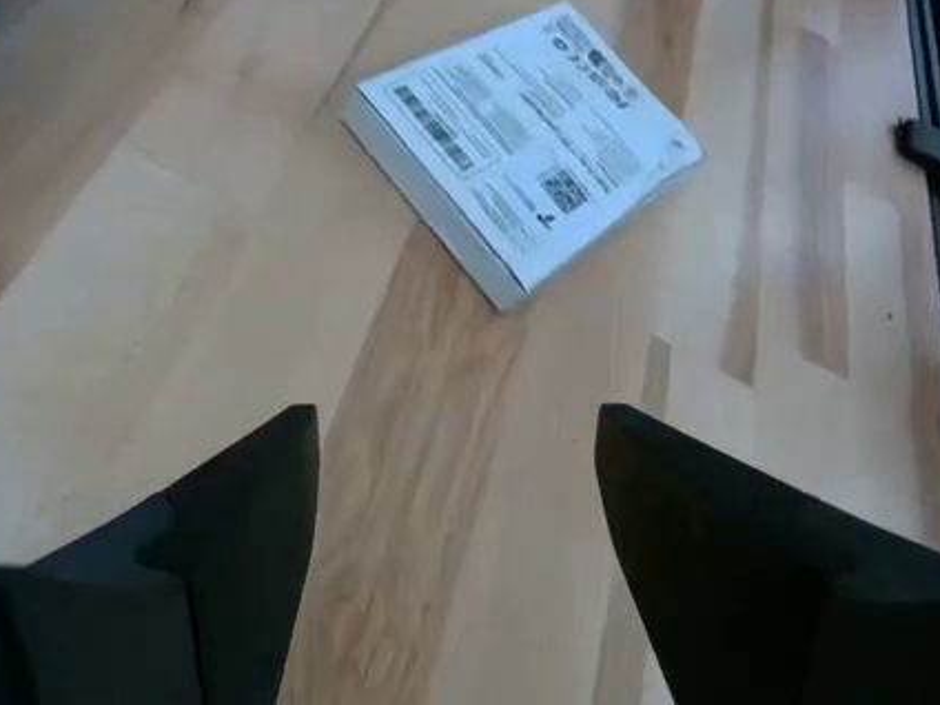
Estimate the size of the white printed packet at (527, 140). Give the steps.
Real size ≈ 8.4 cm
Edge pixels: (450, 46), (604, 235)
Apparent size = √((604 - 450)² + (235 - 46)²) = 244 px
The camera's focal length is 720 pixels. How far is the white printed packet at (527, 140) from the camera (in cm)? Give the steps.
Depth = focal length · real size / apparent size = 720 · 8.4 / 244 = 24.8 cm
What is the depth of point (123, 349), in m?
0.179
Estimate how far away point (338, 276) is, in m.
0.210
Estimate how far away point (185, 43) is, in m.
0.228
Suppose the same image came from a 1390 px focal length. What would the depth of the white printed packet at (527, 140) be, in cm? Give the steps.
Depth = focal length · real size / apparent size = 1390 · 8.4 / 244 = 47.9 cm
